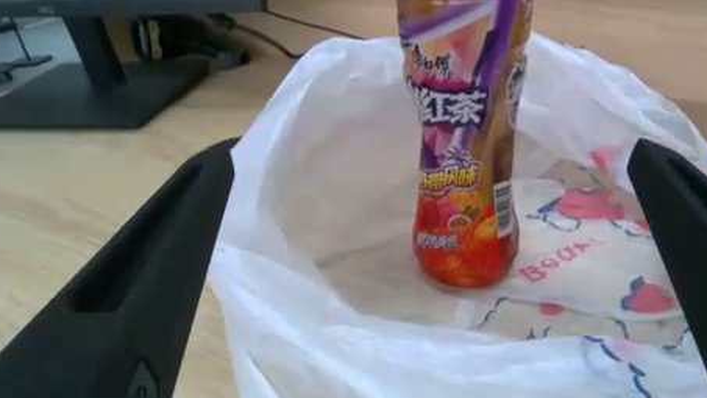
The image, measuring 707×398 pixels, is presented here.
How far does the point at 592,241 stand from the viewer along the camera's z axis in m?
0.331

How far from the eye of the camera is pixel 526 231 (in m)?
0.350

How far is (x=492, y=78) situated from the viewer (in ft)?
0.763

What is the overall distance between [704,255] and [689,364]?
167 millimetres

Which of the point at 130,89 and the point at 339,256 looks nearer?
the point at 339,256

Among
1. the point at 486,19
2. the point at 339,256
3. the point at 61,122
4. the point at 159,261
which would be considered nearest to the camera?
the point at 159,261

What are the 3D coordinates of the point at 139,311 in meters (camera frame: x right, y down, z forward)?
(-0.032, 0.017, 0.081)

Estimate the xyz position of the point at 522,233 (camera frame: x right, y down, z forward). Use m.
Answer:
(0.119, 0.024, 0.349)

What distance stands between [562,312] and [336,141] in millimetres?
175

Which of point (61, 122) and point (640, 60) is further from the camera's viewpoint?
point (61, 122)

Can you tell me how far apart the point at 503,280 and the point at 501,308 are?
24 mm

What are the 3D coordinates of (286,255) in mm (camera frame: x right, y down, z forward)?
(-33, 28, 262)

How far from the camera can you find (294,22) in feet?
2.272

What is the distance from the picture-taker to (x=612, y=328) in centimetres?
27.0

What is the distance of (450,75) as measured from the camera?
23.4cm

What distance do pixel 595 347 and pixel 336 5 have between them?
0.533 meters

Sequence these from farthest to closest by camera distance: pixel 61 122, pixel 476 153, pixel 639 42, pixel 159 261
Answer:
1. pixel 61 122
2. pixel 639 42
3. pixel 476 153
4. pixel 159 261

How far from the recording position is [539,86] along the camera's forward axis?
369 millimetres

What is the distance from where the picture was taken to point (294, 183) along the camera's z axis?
0.300 metres

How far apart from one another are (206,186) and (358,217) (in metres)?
0.247

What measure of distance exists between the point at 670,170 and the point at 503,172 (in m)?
0.175

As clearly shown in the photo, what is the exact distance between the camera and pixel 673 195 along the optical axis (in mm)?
96
